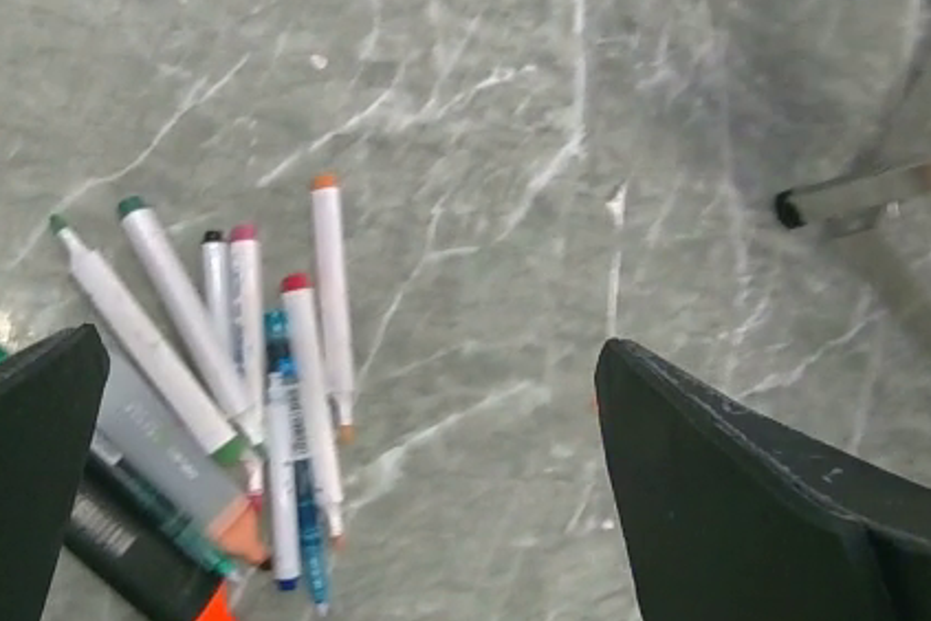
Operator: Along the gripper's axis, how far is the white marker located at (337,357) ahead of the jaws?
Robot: 11.0 cm
